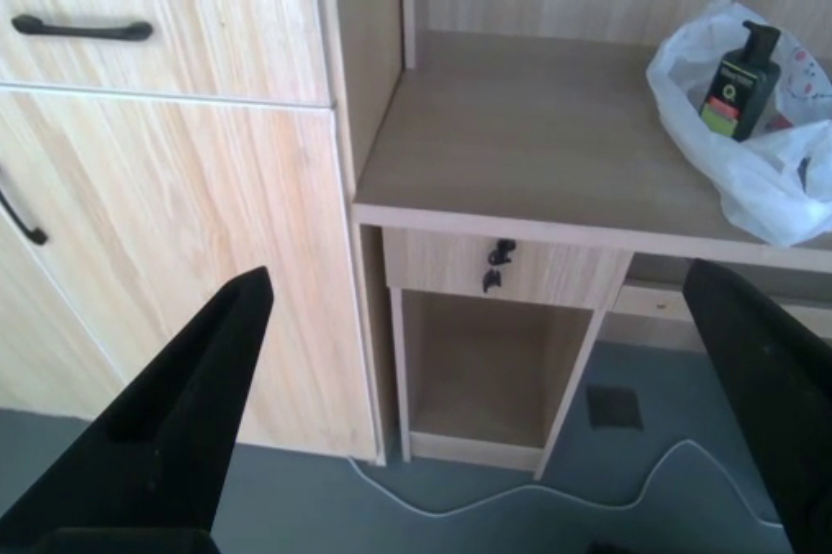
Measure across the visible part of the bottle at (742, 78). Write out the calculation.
Real span ≈ 6.6 cm
Opposite edges: (718, 68), (772, 91)
Span in pixels = √((772 − 718)² + (91 − 68)²) = 59 px
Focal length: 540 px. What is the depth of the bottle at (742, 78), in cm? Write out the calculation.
Distance from the camera = focal length × real span / span in pixels = 540 × 6.6 / 59 = 60.4 cm
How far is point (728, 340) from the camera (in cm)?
11.0
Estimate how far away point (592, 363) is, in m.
1.244
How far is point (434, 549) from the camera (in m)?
1.000
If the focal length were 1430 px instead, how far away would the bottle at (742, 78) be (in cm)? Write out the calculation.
Distance from the camera = focal length × real span / span in pixels = 1430 × 6.6 / 59 = 160.0 cm
